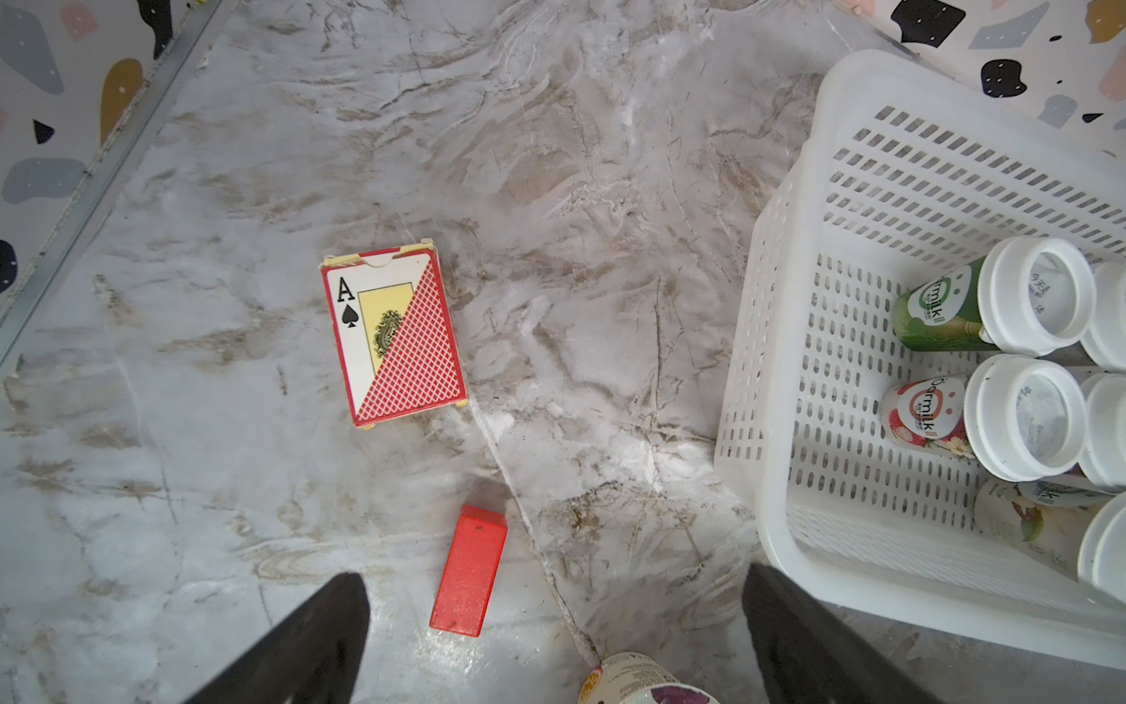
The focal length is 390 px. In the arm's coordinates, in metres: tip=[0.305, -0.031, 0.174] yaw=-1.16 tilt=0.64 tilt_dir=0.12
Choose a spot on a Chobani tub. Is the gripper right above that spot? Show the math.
Chobani tub: at (627, 680)
Where the gripper would land: (504, 486)
Offset right in the picture ≈ 0.066 m
Offset up in the picture ≈ -0.095 m
Picture right, in the arm's axes = (cos(yaw), sin(yaw)) = (cos(-1.16), sin(-1.16)) = (0.399, -0.917)
Picture up, in the arm's axes = (-sin(yaw), cos(yaw)) = (0.917, 0.399)
Move = offset right * picture right + offset up * picture up = 0.066 * (0.399, -0.917) + (-0.095) * (0.917, 0.399) = (-0.061, -0.098) m
Target = tip + move = (0.305, -0.031) + (-0.061, -0.098) = (0.244, -0.129) m
Length of the move = sqrt((-0.061)^2 + (-0.098)^2) = 0.115 m
Lined up (within 0.02 m)? 0.115 >= 0.02, so no
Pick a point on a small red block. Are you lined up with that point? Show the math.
Small red block: at (482, 529)
Where the gripper would land: (504, 486)
Offset right in the picture ≈ -0.014 m
Offset up in the picture ≈ -0.017 m
Picture right, in the arm's axes = (cos(yaw), sin(yaw)) = (cos(-1.16), sin(-1.16)) = (0.399, -0.917)
Picture up, in the arm's axes = (-sin(yaw), cos(yaw)) = (0.917, 0.399)
Move = offset right * picture right + offset up * picture up = -0.014 * (0.399, -0.917) + (-0.017) * (0.917, 0.399) = (-0.021, 0.006) m
Target = tip + move = (0.305, -0.031) + (-0.021, 0.006) = (0.284, -0.025) m
Length of the move = sqrt((-0.021)^2 + 0.006^2) = 0.022 m
Lined up (within 0.02 m)? 0.022 >= 0.02, so no
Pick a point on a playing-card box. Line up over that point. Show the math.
Playing-card box: at (396, 345)
Where the gripper would land: (504, 486)
Offset right in the picture ≈ -0.065 m
Offset up in the picture ≈ 0.079 m
Picture right, in the arm's axes = (cos(yaw), sin(yaw)) = (cos(-1.16), sin(-1.16)) = (0.399, -0.917)
Picture up, in the arm's axes = (-sin(yaw), cos(yaw)) = (0.917, 0.399)
Move = offset right * picture right + offset up * picture up = -0.065 * (0.399, -0.917) + 0.079 * (0.917, 0.399) = (0.047, 0.091) m
Target = tip + move = (0.305, -0.031) + (0.047, 0.091) = (0.352, 0.060) m
Length of the move = sqrt(0.047^2 + 0.091^2) = 0.102 m
Already lined up (within 0.02 m)? 0.102 >= 0.02, so no
